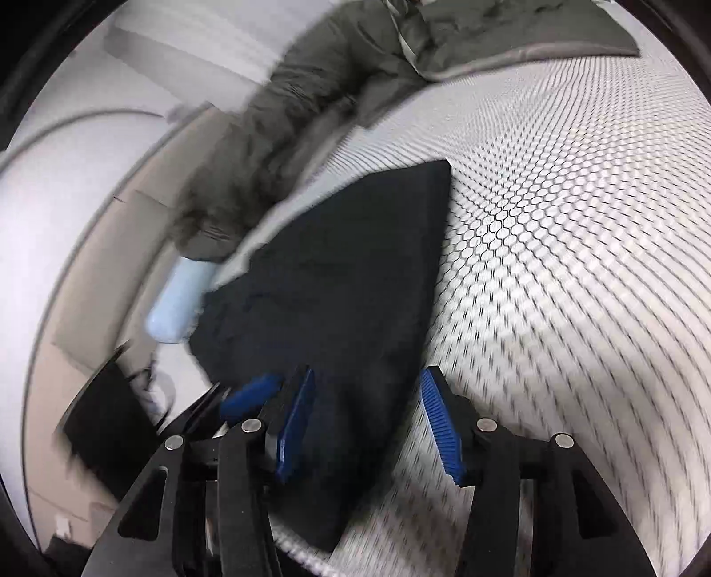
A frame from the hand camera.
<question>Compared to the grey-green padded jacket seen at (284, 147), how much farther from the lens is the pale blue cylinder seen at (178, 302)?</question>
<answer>18.8 cm</answer>
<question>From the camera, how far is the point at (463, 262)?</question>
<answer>18.0 cm</answer>
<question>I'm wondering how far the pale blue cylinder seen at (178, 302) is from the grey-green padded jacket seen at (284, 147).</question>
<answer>67.2 cm</answer>
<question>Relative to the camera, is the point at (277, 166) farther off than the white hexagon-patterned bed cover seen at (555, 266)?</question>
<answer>yes</answer>
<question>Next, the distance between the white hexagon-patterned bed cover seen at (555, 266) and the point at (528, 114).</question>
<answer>20.4 cm</answer>
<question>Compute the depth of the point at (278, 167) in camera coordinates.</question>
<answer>68.1 cm</answer>
